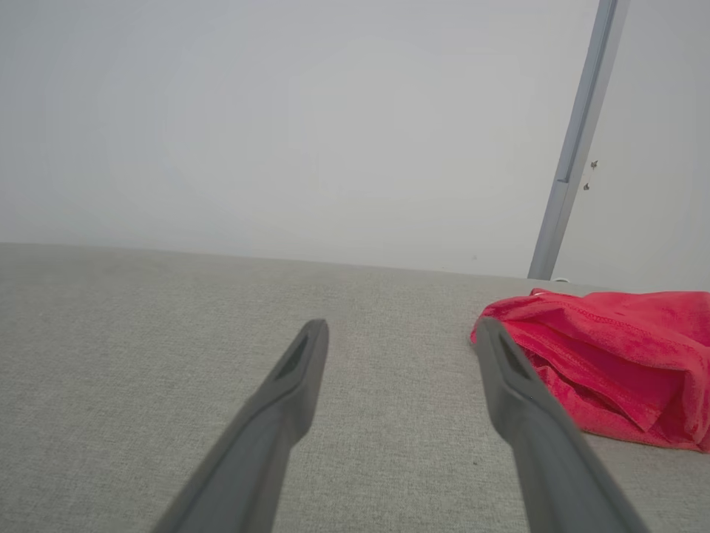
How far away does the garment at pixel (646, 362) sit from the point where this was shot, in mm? It's 201 millimetres away.
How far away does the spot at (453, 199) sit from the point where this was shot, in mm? It's 604 millimetres away.
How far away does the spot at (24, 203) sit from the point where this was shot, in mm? It's 690 millimetres away.
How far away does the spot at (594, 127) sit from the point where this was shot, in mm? It's 585 millimetres away.
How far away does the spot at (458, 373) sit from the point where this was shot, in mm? It's 286 millimetres away.
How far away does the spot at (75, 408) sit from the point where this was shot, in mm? It's 263 millimetres away.
